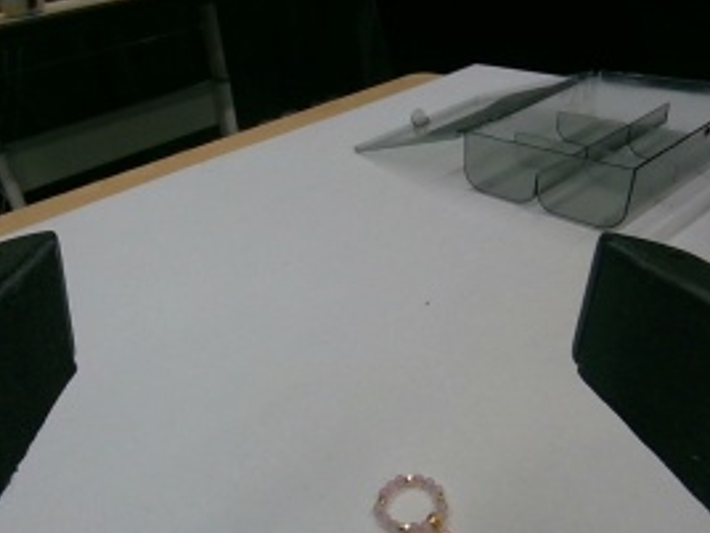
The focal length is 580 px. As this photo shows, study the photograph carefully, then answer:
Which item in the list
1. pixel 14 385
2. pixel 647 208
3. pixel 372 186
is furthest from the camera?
pixel 372 186

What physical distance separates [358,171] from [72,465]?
34.3cm

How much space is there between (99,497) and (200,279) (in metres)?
0.17

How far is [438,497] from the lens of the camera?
0.750ft

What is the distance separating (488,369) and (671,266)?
213mm

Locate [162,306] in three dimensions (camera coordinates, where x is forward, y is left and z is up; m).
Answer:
(0.353, 0.122, -0.025)

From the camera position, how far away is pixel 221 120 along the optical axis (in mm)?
1868

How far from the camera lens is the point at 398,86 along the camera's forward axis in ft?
2.52

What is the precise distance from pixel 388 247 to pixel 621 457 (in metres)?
0.20

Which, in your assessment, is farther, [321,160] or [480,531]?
[321,160]

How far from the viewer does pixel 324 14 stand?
7.059 feet

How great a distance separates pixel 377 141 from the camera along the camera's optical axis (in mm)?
555

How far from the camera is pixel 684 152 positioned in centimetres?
40.3

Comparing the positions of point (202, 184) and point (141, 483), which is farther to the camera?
point (202, 184)

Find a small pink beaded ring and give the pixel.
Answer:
(411, 510)

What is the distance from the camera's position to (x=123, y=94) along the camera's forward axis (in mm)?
2074

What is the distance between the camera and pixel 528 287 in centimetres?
34.6

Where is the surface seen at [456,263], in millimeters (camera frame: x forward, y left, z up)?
(373, -63, 1)
